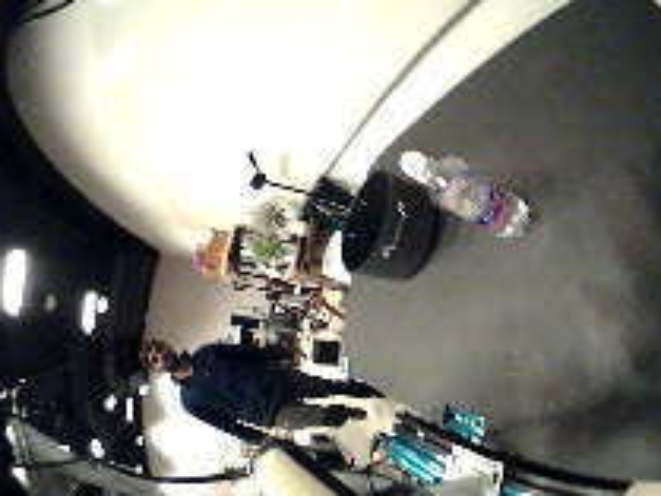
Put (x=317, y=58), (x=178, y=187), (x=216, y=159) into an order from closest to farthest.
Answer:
(x=317, y=58) < (x=216, y=159) < (x=178, y=187)

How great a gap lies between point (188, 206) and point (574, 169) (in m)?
2.633

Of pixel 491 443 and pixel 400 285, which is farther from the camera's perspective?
pixel 400 285

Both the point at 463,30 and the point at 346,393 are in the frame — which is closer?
the point at 463,30

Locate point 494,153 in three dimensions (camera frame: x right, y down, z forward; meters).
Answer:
(0.320, -0.195, 0.393)

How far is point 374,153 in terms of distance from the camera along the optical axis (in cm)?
103.0

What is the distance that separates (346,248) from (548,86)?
63.2 centimetres

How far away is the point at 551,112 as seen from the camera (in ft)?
0.883

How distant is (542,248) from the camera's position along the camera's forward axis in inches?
10.68

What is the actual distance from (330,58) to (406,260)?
643 millimetres

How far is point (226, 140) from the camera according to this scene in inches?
45.20

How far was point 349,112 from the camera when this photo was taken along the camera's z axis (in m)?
0.833

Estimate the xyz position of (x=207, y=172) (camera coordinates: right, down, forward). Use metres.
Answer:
(-0.812, -0.474, 1.497)

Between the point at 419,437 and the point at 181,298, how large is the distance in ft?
19.186

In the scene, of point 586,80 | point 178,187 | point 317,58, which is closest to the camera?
point 586,80

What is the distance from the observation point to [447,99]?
23.79 inches

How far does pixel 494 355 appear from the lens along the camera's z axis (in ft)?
1.003

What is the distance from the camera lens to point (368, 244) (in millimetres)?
733

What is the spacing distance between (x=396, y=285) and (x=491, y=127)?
1.499ft

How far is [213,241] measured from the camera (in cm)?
250.5

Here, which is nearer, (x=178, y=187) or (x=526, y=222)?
(x=526, y=222)

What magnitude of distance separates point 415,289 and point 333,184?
93.9 cm

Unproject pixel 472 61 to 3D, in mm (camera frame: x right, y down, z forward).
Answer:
(365, -532, 490)
